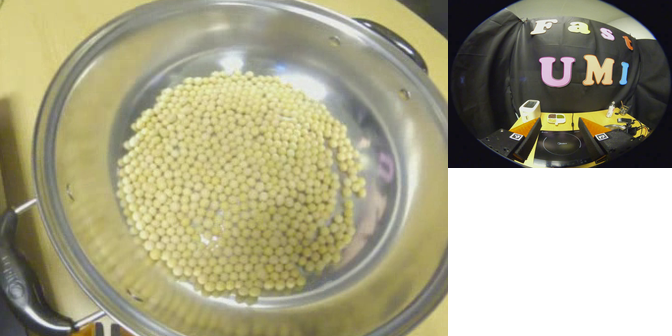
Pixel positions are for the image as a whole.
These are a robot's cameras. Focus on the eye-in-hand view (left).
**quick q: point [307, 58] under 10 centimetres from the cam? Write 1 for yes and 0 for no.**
0

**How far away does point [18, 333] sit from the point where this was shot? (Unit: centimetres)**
Approx. 12.1 centimetres.

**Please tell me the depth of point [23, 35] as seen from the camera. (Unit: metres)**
Approx. 0.326 metres.

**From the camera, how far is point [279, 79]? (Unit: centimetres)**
Approx. 27.5 centimetres.

